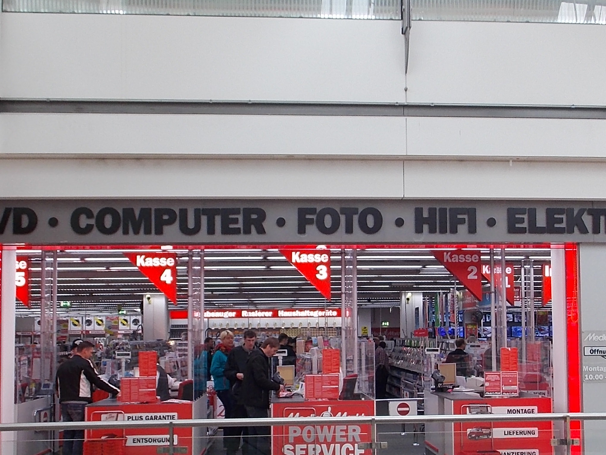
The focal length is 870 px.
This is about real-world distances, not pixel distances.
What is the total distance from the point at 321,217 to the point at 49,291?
538 cm

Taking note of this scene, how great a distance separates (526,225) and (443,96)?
1.76 metres

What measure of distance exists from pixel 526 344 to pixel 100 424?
274 inches

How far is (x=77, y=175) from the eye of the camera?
32.1ft

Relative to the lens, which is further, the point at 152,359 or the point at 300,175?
the point at 152,359

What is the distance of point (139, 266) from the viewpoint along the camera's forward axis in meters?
11.3

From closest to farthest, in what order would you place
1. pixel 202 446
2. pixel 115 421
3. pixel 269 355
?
pixel 202 446, pixel 115 421, pixel 269 355

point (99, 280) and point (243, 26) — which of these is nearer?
point (243, 26)

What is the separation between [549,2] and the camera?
10.1m

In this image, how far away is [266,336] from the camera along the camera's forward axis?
1885cm

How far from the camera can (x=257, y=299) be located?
23.3 meters

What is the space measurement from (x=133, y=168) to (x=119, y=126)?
0.49 meters

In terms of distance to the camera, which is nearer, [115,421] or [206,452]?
[206,452]

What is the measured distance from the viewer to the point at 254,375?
430 inches

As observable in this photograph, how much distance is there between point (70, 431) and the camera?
21.5 feet

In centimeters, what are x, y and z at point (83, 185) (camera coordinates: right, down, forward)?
(-239, -45, 979)

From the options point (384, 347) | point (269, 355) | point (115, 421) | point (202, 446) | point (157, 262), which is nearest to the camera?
point (202, 446)

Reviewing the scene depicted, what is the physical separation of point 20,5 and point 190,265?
148 inches

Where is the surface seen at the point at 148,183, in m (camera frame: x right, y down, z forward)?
(-1.69, -0.48, 9.80)

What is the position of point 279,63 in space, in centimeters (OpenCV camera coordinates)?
(-24, -179, 970)

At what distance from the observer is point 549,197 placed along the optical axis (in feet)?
32.1

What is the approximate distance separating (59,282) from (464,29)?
1329cm

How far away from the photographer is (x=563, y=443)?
653 cm
